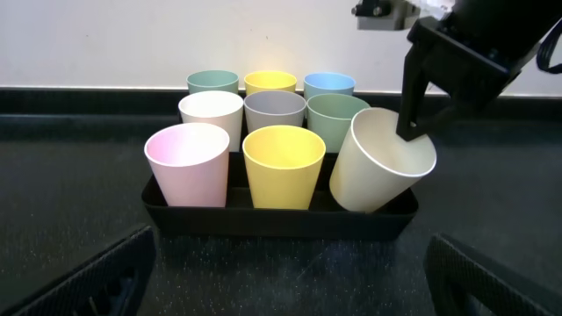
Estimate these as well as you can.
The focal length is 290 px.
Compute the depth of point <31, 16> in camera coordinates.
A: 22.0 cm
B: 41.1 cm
B

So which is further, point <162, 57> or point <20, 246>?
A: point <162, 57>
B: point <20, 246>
A

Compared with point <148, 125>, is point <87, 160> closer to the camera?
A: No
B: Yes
B

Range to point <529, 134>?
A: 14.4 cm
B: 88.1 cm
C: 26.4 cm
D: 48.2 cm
D

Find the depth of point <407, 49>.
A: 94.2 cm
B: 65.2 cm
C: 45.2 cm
C

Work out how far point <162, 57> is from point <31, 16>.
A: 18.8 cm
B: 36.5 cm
A

